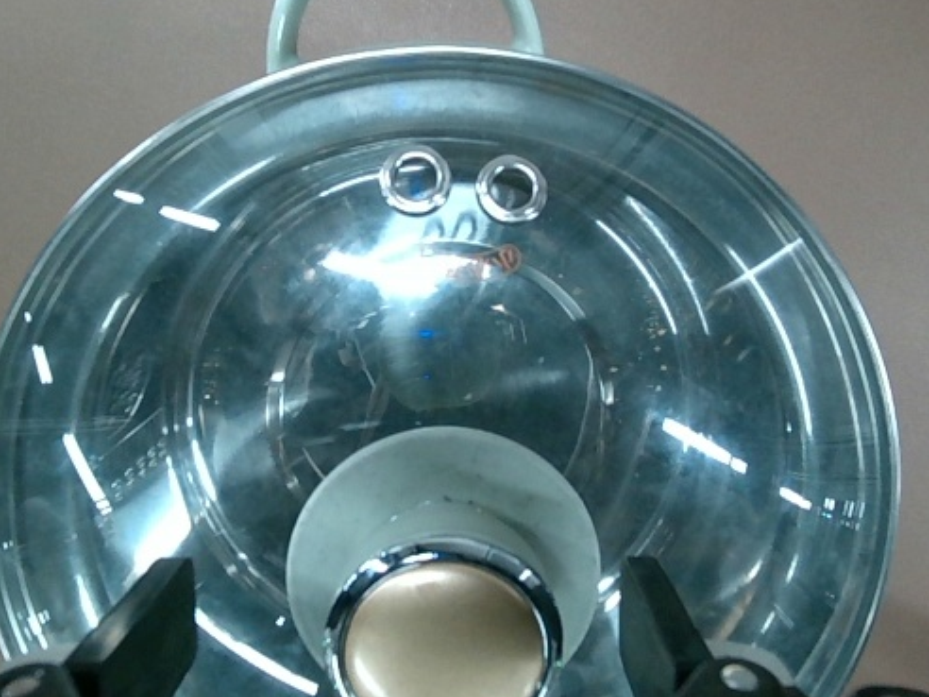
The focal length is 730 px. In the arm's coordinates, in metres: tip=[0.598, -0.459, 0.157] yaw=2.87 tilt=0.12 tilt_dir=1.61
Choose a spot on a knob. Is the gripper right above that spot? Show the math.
Knob: at (437, 648)
Spot straight below the gripper: (409, 574)
Gap right in the image ≈ 0.006 m
Gap up in the image ≈ 0.004 m
Image right, in the arm's axes = (cos(yaw), sin(yaw)) = (cos(2.87), sin(2.87)) = (-0.963, 0.268)
Image up, in the arm's axes = (-sin(yaw), cos(yaw)) = (-0.268, -0.963)
Move = gap right × image right + gap up × image up = 0.006 × (-0.963, 0.268) + 0.004 × (-0.268, -0.963) = (-0.007, -0.002) m
Goal = tip + move = (0.598, -0.459) + (-0.007, -0.002) = (0.591, -0.461) m
Distance to move = √((-0.007)² + (-0.002)²) = 0.007 m
Lined up (within 0.02 m)? 0.007 < 0.02, so yes
